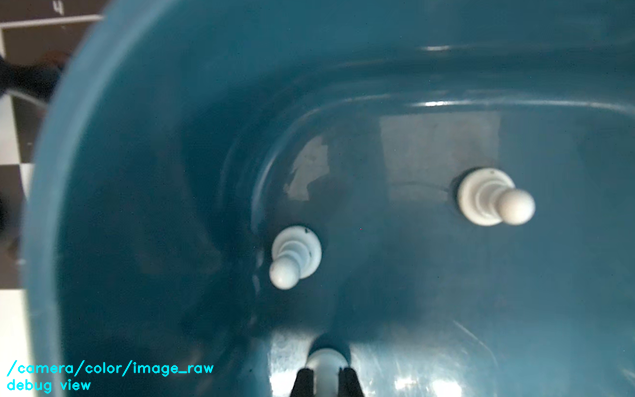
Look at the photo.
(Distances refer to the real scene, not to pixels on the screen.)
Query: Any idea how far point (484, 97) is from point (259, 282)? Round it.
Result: 9 centimetres
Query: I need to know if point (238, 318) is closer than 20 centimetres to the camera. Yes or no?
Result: yes
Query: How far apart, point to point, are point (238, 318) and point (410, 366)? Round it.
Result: 6 centimetres
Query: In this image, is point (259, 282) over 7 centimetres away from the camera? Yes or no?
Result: yes
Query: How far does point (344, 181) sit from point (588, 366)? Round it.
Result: 10 centimetres
